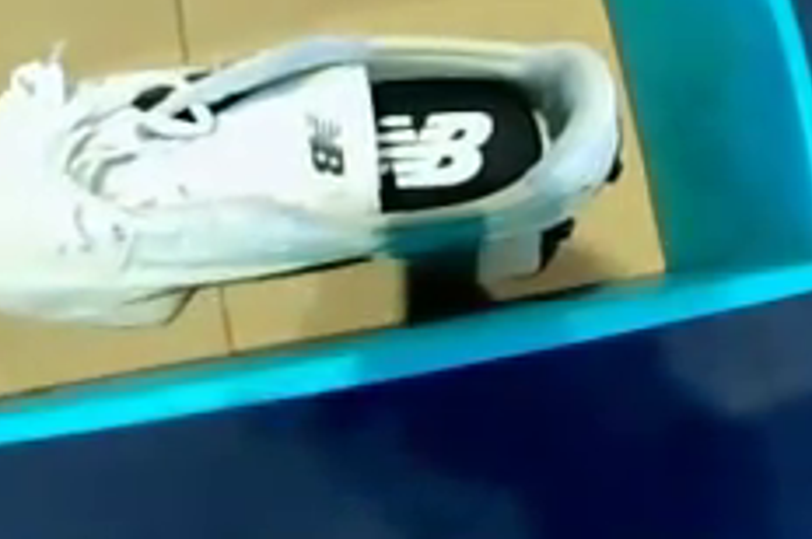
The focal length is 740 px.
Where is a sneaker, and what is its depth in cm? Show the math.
Pixel: (99, 197)
Opposite edges: (259, 54), (276, 271)
Size in pixels = √((276 − 259)² + (271 − 54)²) = 218 px
Physical size ≈ 7.4 cm
Depth = focal length × physical size ÷ size in pixels = 740 × 7.4 ÷ 218 = 25.1 cm
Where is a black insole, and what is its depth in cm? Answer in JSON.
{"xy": [456, 141], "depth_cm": 28.9}
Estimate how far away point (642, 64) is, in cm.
31.3
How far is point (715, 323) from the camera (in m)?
0.343
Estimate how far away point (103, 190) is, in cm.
25.4
